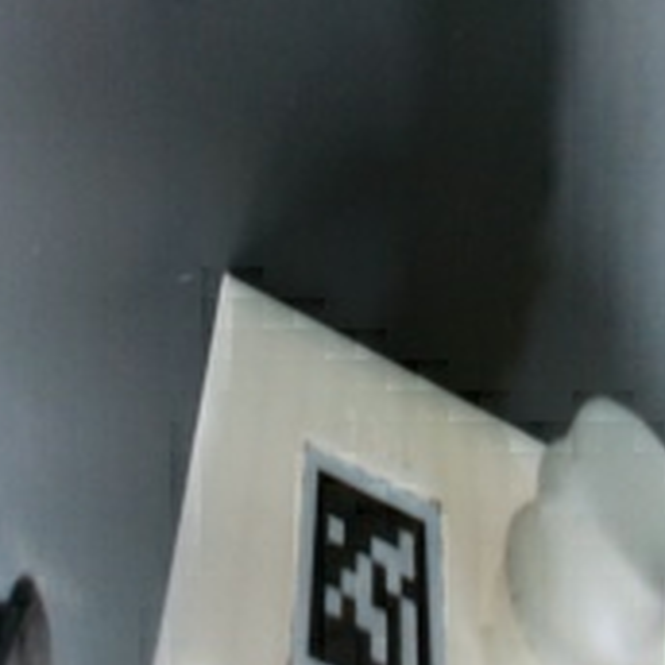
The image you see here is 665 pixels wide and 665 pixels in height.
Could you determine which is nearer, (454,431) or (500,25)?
(500,25)

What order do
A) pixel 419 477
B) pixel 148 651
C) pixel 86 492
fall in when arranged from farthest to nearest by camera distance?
pixel 148 651 > pixel 86 492 > pixel 419 477

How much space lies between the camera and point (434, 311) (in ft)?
0.379

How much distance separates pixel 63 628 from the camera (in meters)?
0.164

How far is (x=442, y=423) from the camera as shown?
118 mm

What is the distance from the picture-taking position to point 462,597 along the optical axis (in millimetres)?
104

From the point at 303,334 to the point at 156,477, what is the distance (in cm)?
4.6

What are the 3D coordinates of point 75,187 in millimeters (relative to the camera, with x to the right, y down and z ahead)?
(-46, -15, 110)

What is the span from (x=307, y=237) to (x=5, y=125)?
0.175 feet

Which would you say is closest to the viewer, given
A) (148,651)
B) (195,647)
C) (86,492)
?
(195,647)

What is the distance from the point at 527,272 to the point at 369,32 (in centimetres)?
3.9

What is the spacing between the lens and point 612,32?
0.307 feet

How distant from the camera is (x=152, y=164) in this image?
0.107 m

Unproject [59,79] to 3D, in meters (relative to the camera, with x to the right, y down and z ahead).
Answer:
(-0.045, -0.024, 0.102)

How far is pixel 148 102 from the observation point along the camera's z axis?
10.2 centimetres

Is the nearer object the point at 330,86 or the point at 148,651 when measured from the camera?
the point at 330,86

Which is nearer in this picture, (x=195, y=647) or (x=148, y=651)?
(x=195, y=647)

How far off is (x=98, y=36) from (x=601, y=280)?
0.294ft

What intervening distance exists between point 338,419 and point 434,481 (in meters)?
0.019

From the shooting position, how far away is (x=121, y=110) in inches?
4.07

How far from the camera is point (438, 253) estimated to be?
11.0cm

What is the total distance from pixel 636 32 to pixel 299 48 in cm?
5.2

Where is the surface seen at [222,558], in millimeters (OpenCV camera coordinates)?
(-17, 19, 92)
